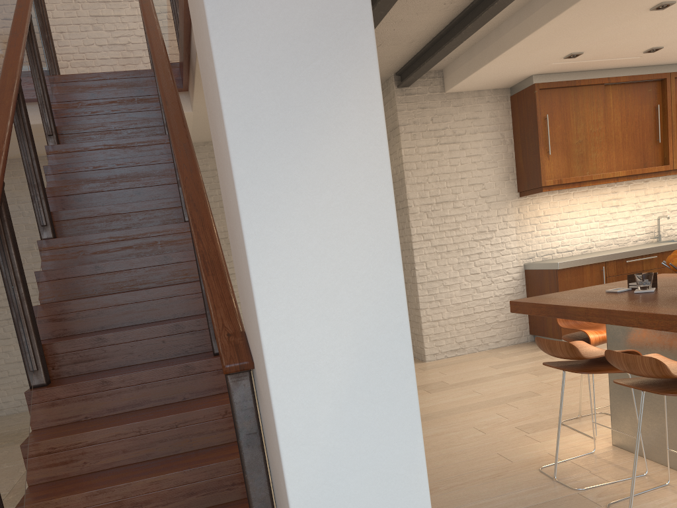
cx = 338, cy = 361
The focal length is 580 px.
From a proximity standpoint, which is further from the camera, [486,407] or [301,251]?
[486,407]

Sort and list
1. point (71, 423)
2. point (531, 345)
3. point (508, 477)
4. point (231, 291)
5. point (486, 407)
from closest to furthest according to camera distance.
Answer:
point (231, 291) < point (71, 423) < point (508, 477) < point (486, 407) < point (531, 345)

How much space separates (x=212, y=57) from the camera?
1488 millimetres

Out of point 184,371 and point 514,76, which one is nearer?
point 184,371

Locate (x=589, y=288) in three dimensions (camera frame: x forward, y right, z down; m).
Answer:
(3.52, 1.53, -0.44)

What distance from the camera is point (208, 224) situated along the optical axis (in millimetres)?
2473

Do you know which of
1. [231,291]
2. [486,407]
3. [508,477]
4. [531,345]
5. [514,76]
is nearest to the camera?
[231,291]

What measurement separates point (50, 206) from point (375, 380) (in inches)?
129

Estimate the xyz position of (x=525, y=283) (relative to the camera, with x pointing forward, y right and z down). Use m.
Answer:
(6.63, 2.16, -0.90)

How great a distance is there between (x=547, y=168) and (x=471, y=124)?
93 centimetres

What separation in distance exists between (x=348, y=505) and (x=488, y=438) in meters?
2.31

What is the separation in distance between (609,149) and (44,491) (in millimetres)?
6317

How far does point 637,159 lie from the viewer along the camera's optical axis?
6345mm

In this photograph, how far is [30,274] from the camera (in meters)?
3.04

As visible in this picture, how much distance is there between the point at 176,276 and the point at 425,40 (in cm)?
326

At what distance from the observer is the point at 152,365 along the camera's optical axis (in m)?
2.98

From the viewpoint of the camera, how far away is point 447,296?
641cm

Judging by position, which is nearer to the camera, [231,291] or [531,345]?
[231,291]

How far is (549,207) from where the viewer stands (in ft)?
21.6

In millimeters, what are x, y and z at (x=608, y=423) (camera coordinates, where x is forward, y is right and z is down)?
(3813, 1786, 407)

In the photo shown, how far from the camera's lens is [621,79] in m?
6.07

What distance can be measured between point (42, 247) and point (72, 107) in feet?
7.08

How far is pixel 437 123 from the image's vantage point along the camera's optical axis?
6.09m
